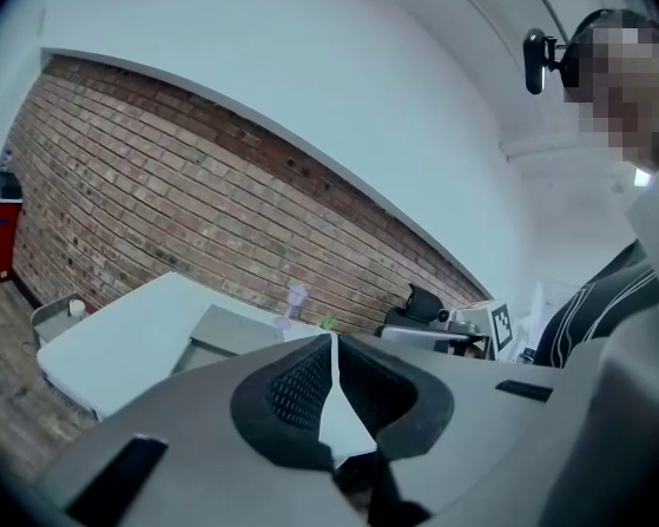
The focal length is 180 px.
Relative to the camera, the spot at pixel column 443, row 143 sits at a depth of 0.79 m.
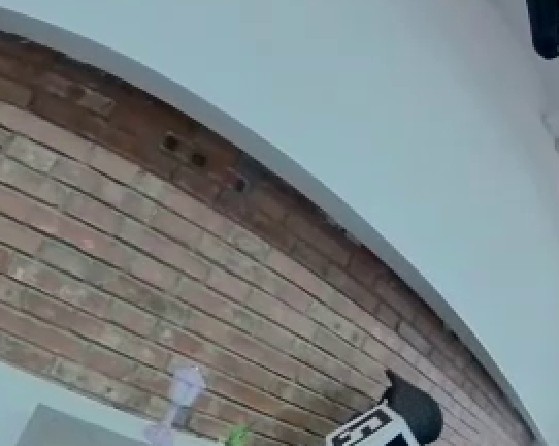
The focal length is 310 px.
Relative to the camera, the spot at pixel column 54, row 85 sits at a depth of 0.59 m.
